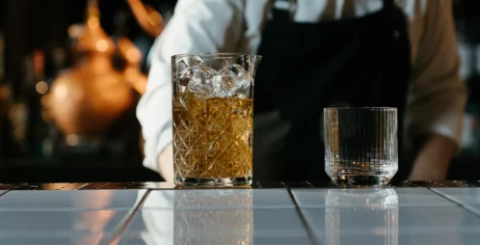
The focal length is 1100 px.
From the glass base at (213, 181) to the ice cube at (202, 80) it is 0.4ft.
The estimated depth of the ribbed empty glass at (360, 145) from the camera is 4.2ft.
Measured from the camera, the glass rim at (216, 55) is 4.2ft away.
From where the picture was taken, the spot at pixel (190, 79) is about 4.2ft away.
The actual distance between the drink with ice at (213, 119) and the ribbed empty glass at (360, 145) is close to 0.6ft.
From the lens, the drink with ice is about 4.1ft away.
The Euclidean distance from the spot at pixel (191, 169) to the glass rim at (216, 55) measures 0.4ft.
